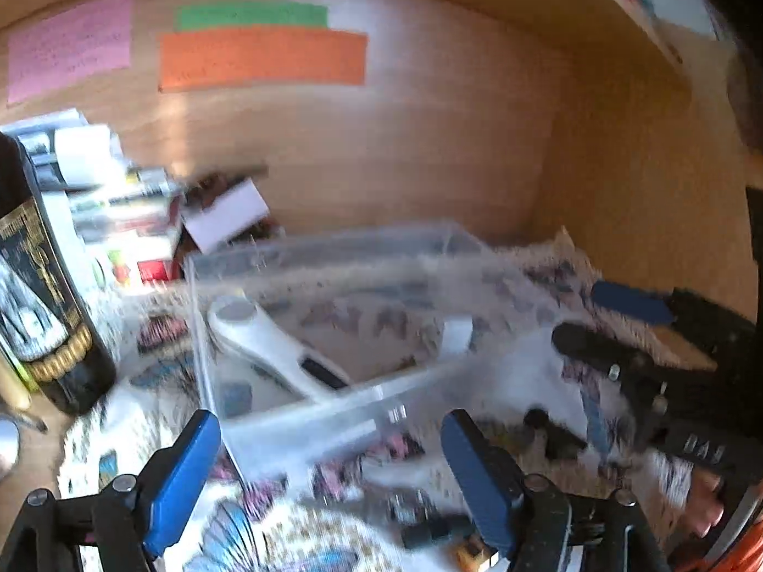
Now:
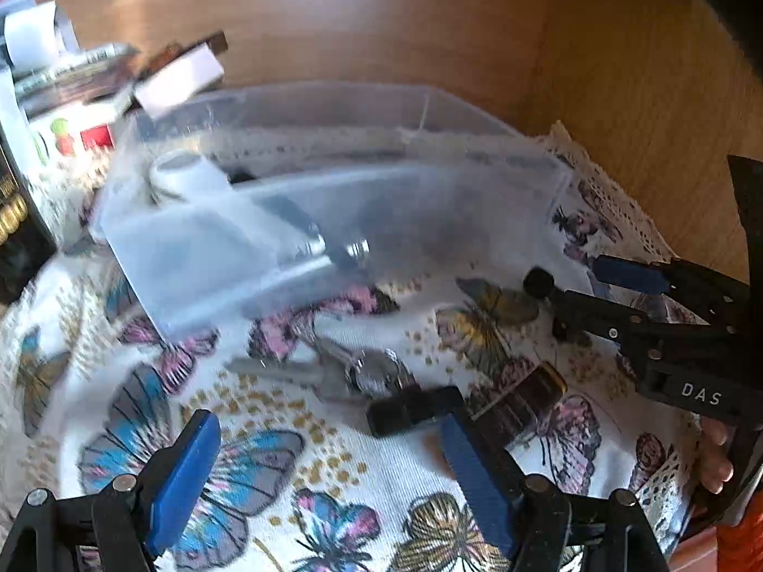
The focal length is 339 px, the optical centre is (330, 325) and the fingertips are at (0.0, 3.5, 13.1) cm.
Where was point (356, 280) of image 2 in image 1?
[394, 431]
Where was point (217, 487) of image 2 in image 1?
out of view
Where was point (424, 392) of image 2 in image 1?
[443, 516]
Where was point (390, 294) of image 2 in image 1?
[418, 439]
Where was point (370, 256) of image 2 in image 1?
[406, 418]
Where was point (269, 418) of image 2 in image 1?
[332, 541]
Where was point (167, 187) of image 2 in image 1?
[228, 336]
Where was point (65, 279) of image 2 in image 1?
[137, 411]
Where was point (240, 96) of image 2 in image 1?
[288, 246]
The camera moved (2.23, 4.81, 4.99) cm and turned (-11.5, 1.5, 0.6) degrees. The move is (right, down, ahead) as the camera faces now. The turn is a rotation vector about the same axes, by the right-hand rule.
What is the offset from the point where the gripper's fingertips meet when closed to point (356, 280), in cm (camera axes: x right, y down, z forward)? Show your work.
Match in image 1: (394, 431)
Lens distortion: too large to triangulate
Depth by eye ≈ 17.1 cm
Right of the camera = (x − centre x) × depth ÷ focal length = (356 − 330) × 17.1 ÷ 339 = 1.3 cm
Down from the camera = (y − centre y) × depth ÷ focal length = (280 − 325) × 17.1 ÷ 339 = -2.3 cm
Offset = (right, down, depth) − fingertips = (1.3, -2.3, 17.1) − (0.0, 3.5, 13.1) = (1.3, -5.8, 4.0) cm
Between the fingers? no
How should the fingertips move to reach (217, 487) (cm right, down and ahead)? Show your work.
Match in image 1: out of view, so can't triangulate
Depth by eye ≈ 11.2 cm
Right of the camera ≈ -4.3 cm
Down from the camera ≈ 6.1 cm
Offset = (right, down, depth) − fingertips = (-4.3, 6.1, 11.2) − (0.0, 3.5, 13.1) = (-4.3, 2.6, -1.9) cm
Between the fingers? no
